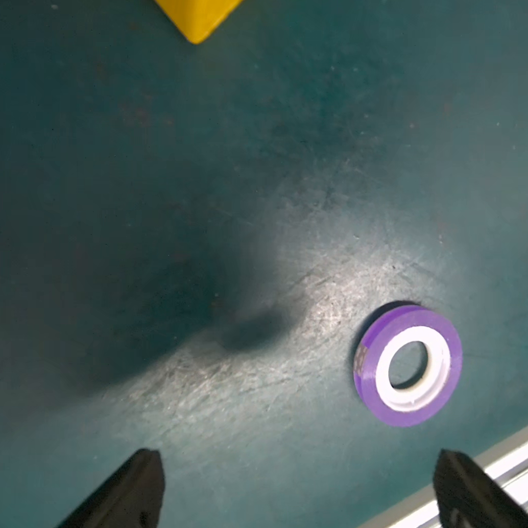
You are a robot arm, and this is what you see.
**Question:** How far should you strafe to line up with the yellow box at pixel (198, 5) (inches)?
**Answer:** left: 1.1

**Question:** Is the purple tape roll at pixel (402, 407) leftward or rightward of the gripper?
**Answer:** right

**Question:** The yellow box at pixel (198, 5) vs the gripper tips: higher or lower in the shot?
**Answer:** higher

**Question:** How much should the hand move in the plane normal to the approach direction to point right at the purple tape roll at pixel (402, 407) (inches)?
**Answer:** right: 1.8, then down: 1.4

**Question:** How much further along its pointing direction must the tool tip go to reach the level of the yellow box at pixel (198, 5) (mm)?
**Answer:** 55

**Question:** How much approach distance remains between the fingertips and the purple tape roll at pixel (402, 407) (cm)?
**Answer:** 5.5

